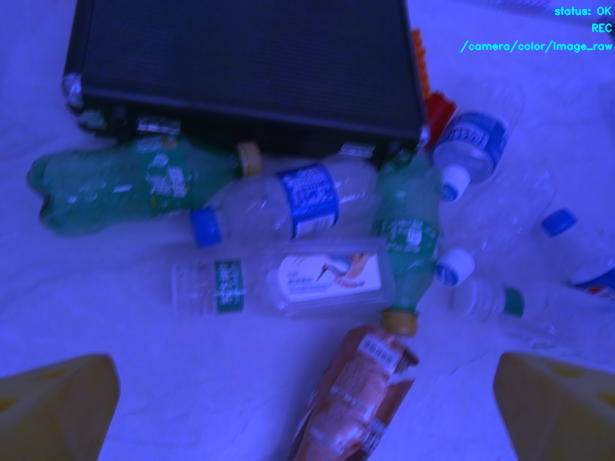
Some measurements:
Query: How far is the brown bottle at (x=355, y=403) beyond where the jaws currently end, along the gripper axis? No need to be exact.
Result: About 11 cm.
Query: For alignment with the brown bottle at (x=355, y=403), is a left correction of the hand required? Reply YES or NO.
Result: NO.
